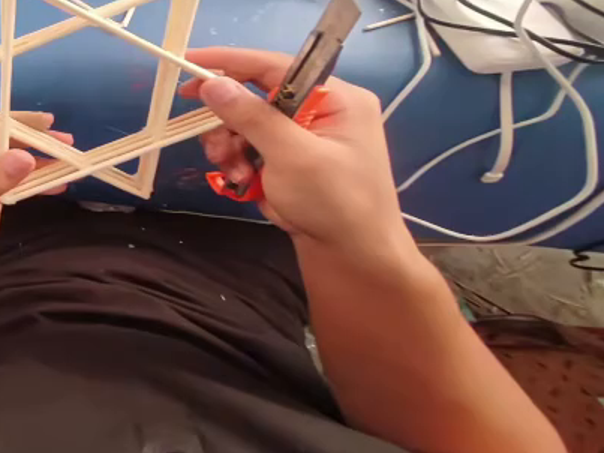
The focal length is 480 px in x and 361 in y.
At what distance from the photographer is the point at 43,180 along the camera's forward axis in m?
0.231

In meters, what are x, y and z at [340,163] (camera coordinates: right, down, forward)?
(0.018, -0.035, 0.241)

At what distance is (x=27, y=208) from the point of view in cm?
55.5

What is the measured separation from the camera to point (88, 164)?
0.794 ft

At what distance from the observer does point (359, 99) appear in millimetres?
257

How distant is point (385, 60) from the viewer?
43.9cm

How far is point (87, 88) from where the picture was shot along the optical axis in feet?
1.154

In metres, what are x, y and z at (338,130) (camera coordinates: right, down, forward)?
(0.019, -0.056, 0.253)

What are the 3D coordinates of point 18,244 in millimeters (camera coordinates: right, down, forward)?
(-268, 46, 476)

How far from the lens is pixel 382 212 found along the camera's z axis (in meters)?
0.271

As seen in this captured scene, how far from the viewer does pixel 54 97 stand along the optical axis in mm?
342

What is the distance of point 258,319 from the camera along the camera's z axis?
1.685ft
